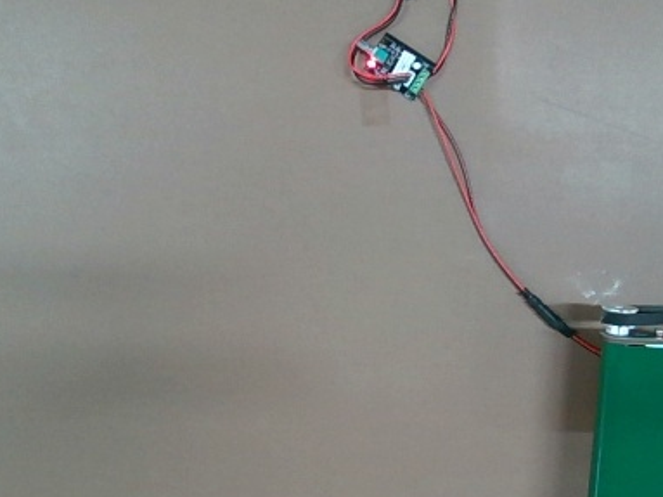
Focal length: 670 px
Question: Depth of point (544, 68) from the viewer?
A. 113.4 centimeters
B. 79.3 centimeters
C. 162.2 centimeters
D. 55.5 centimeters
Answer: D

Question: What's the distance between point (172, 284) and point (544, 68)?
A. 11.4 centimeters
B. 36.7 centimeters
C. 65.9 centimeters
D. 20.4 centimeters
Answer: B

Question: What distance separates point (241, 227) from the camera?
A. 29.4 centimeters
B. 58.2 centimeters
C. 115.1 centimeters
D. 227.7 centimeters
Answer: B

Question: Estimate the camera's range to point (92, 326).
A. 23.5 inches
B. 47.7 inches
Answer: A

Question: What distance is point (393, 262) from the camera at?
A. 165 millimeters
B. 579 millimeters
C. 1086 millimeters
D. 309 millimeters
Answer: B

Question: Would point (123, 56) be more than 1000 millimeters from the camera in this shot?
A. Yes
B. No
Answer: B

